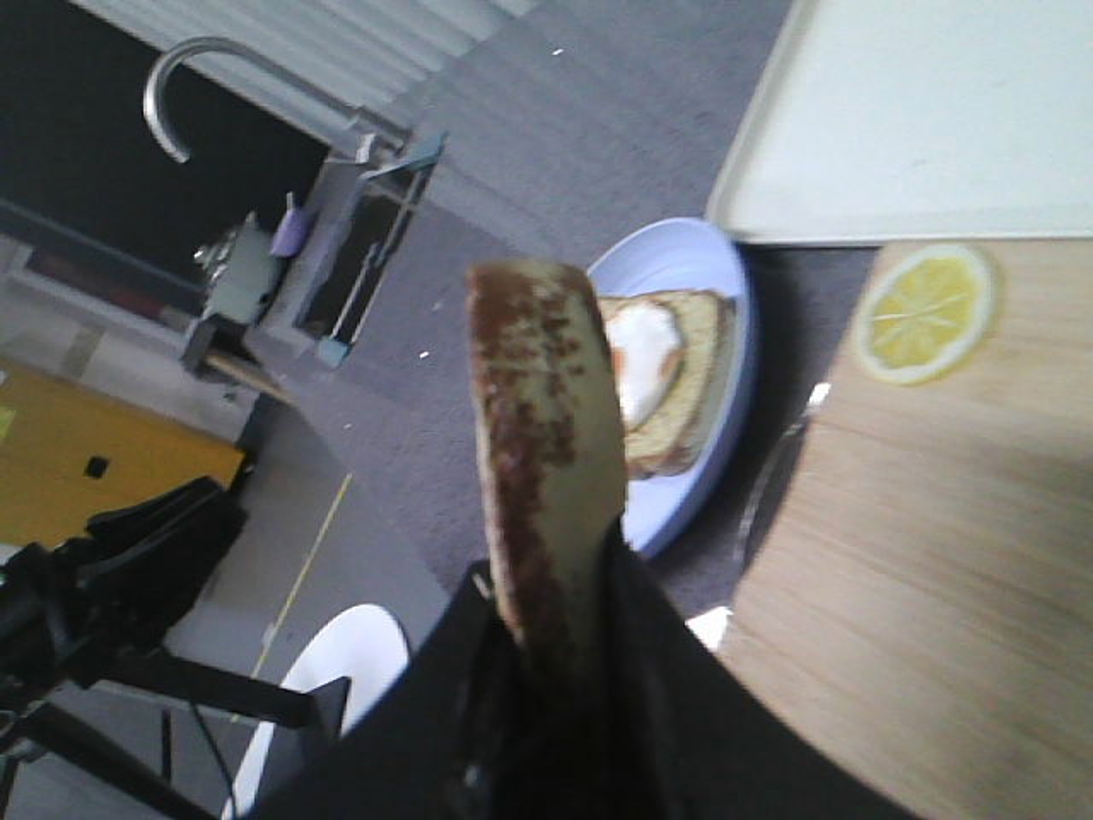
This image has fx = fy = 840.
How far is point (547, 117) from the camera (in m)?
0.87
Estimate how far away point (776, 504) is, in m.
0.36
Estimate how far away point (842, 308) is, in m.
0.39
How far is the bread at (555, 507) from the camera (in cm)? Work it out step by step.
Actual span: about 5.5 cm
Opposite edges: (534, 262), (571, 693)
Span in pixels = sqrt((571 - 534)^2 + (693 - 262)^2) = 433 px
Depth = focal length * actual span / span in pixels = 840 * 5.5 / 433 = 10.7 cm
